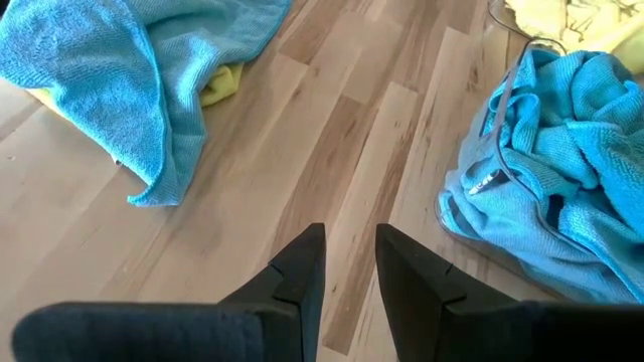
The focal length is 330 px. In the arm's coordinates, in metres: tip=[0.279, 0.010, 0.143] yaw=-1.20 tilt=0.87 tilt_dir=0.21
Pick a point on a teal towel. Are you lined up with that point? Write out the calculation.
Teal towel: at (574, 126)
Where the gripper would land, going straight down: (301, 308)
Offset right in the picture: about 0.175 m
Offset up in the picture: about 0.109 m
Picture right, in the arm's axes = (cos(yaw), sin(yaw)) = (cos(-1.20), sin(-1.20)) = (0.362, -0.932)
Picture up, in the arm's axes = (-sin(yaw), cos(yaw)) = (0.932, 0.362)
Move = offset right * picture right + offset up * picture up = 0.175 * (0.362, -0.932) + 0.109 * (0.932, 0.362) = (0.165, -0.124) m
Target = tip + move = (0.279, 0.010) + (0.165, -0.124) = (0.444, -0.114) m
Distance to move = sqrt(0.165^2 + (-0.124)^2) = 0.206 m
Lined up (within 0.02 m)? 0.206 >= 0.02, so no
